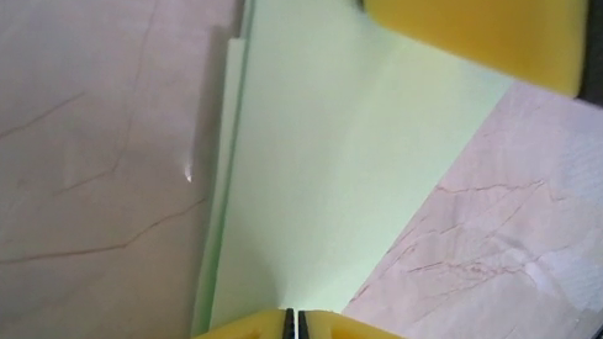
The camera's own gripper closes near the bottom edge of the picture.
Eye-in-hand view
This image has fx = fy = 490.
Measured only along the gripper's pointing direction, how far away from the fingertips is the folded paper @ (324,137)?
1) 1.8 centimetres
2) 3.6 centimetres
1
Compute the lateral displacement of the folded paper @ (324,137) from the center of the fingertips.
0.6 centimetres to the right
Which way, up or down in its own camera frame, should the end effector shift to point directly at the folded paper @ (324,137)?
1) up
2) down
1
